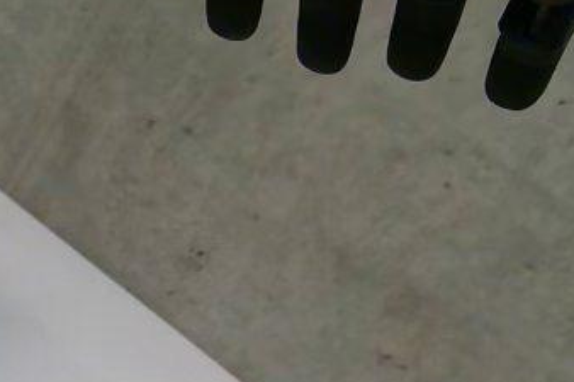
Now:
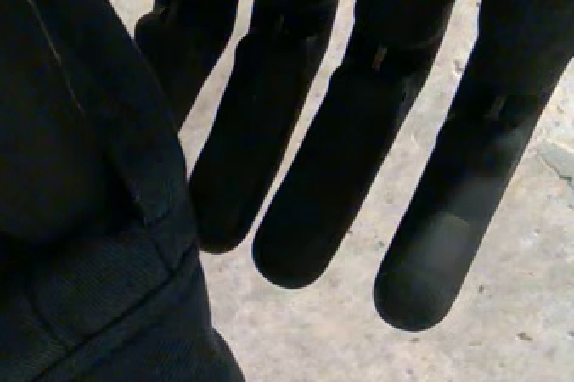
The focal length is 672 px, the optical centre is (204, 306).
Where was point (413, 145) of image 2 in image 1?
out of view
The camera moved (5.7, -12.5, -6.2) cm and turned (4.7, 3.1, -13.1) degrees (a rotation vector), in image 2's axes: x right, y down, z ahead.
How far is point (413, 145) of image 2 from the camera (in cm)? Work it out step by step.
Match in image 1: out of view, so can't triangulate
Estimated depth ≈ 62.1 cm
